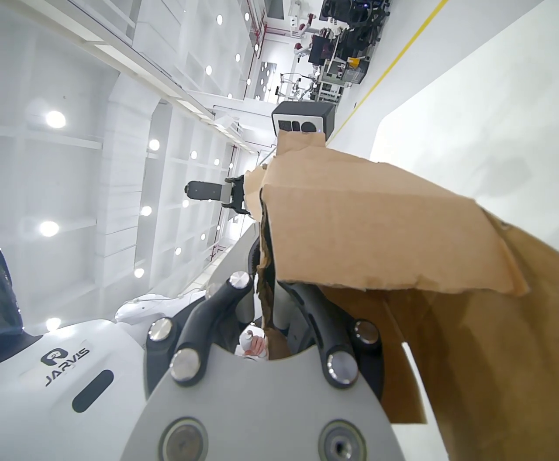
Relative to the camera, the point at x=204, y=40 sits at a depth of 4.41 m.
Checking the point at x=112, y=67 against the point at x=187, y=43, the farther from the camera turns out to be the point at x=187, y=43.
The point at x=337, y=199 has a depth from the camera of 0.09 m.
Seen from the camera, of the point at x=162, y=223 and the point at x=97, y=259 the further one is the point at x=162, y=223.
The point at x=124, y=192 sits 3.95 m from the camera.
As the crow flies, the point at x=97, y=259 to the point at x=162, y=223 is 1.44 m.
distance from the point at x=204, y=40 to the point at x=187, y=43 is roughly 0.58 m
